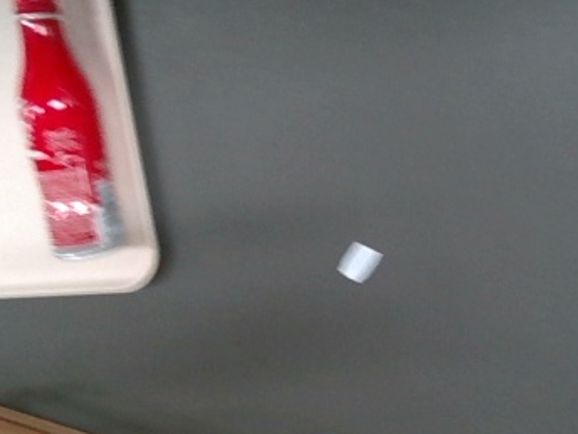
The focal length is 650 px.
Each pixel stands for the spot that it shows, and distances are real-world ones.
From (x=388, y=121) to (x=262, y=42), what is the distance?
0.349 feet

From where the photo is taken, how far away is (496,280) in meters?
0.48

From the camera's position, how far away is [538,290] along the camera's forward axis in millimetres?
473

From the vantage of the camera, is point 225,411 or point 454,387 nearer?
point 454,387

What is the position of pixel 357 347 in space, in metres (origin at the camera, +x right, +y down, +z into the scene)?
(0.055, 0.105, 0.515)

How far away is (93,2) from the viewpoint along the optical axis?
1.621 ft

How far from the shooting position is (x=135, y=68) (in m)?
0.50

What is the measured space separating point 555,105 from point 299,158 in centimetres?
18.8

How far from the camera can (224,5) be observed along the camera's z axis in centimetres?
47.5

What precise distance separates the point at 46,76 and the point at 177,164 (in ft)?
0.35

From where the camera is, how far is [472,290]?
48.4cm

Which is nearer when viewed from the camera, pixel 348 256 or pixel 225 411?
pixel 348 256

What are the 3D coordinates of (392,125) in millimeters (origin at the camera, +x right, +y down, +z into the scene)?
(76, -66, 468)

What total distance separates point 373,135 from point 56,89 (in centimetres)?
22.6

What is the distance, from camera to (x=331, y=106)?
0.47 m

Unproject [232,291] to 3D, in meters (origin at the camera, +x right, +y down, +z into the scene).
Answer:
(-0.044, 0.060, 0.526)

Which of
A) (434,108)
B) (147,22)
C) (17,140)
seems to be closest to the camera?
(434,108)

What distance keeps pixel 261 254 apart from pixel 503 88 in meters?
0.22

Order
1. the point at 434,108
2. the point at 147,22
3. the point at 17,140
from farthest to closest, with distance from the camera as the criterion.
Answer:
the point at 17,140, the point at 147,22, the point at 434,108

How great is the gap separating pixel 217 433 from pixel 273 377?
0.08m

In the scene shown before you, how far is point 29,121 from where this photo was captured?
1.593 feet

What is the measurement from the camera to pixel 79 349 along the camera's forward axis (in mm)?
569

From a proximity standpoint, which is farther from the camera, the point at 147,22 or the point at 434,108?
the point at 147,22
